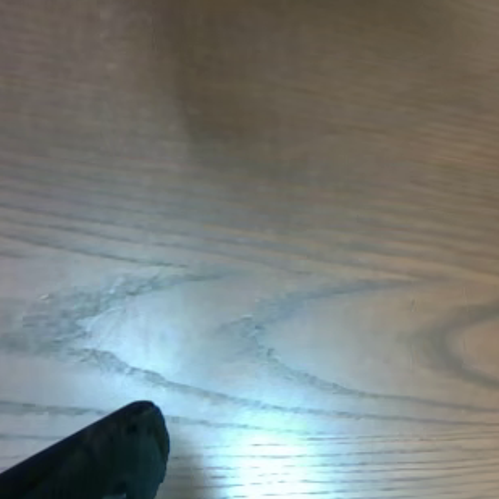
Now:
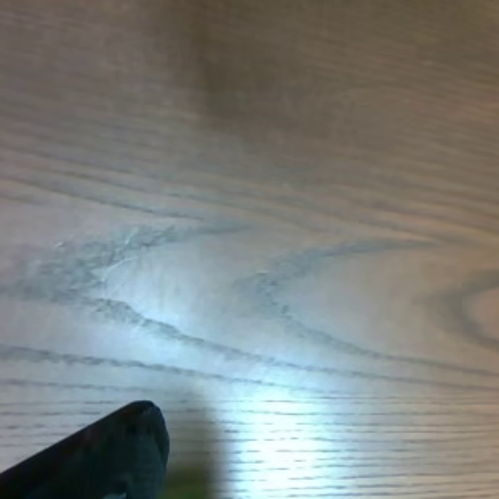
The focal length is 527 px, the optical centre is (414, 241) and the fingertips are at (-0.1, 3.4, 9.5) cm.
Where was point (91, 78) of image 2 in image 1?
[76, 134]
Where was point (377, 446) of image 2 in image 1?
[365, 486]
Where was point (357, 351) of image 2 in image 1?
[343, 391]
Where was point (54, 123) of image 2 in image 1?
[39, 179]
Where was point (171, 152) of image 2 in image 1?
[155, 203]
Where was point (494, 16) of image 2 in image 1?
[466, 63]
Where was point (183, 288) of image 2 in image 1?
[168, 335]
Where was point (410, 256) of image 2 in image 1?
[391, 295]
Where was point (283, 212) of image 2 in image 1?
[265, 257]
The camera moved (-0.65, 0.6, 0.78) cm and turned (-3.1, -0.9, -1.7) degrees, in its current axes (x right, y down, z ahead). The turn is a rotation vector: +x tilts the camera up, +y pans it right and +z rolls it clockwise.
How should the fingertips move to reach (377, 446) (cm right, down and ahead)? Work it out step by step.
Match in image 1: (365, 486)
Lens distortion: small
Corrected for the turn = (365, 486) rotated by (3.1, 0.9, 1.7) degrees = (368, 450)
Disparity in x = 368 - 377 = -9 px, too small to triangulate
Depth by eye: about 32.6 cm
Right of the camera = (x - centre x) * depth / focal length = (377 - 414) * 32.6 / 527 = -2.3 cm
Down from the camera = (y - centre y) * depth / focal length = (446 - 241) * 32.6 / 527 = 12.7 cm
From the fingertips = (right, down, depth) - fingertips = (-2.3, 12.7, 32.6) - (-0.1, 3.4, 9.5) = (-2.2, 9.3, 23.1) cm
Between the fingers? no
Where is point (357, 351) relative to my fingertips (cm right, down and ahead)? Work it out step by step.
Match in image 1: (343, 391)
Lens distortion: small
Corrected for the turn = (343, 391) rotated by (3.1, 0.9, 1.7) degrees = (348, 358)
Disparity in x = 348 - 357 = -9 px, too small to triangulate
Depth by eye: about 30.8 cm
Right of the camera = (x - centre x) * depth / focal length = (357 - 414) * 30.8 / 527 = -3.3 cm
Down from the camera = (y - centre y) * depth / focal length = (351 - 241) * 30.8 / 527 = 6.4 cm
From the fingertips = (right, down, depth) - fingertips = (-3.3, 6.4, 30.8) - (-0.1, 3.4, 9.5) = (-3.2, 3.0, 21.3) cm
Between the fingers? no
